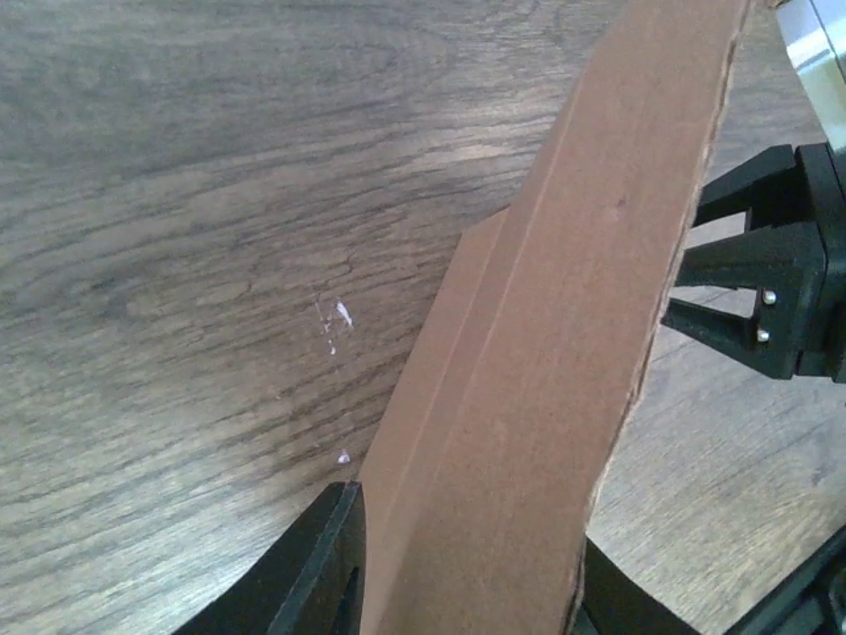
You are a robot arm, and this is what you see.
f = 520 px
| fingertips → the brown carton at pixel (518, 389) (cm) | 3.1 |
